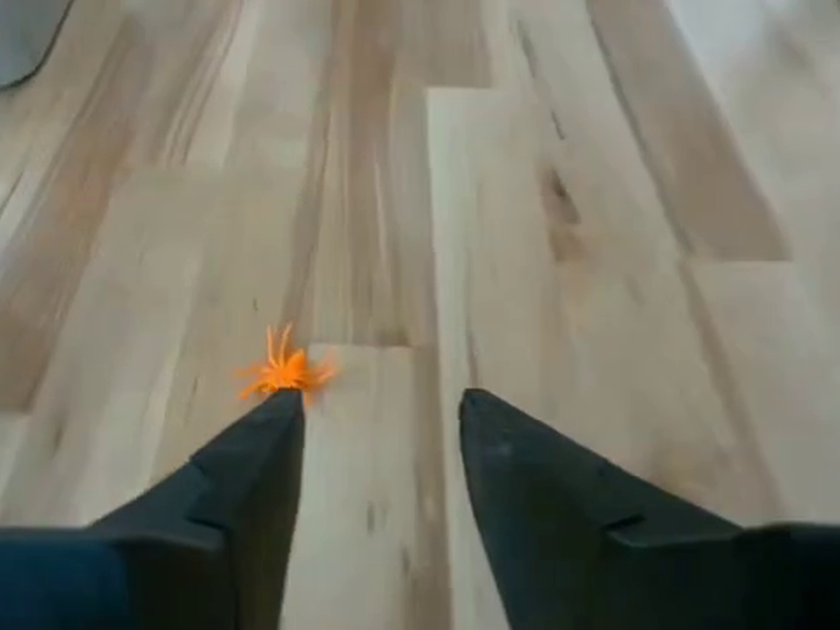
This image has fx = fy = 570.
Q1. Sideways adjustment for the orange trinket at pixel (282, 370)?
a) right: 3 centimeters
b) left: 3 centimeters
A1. b)

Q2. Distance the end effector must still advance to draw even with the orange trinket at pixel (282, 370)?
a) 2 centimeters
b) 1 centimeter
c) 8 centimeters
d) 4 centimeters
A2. c)

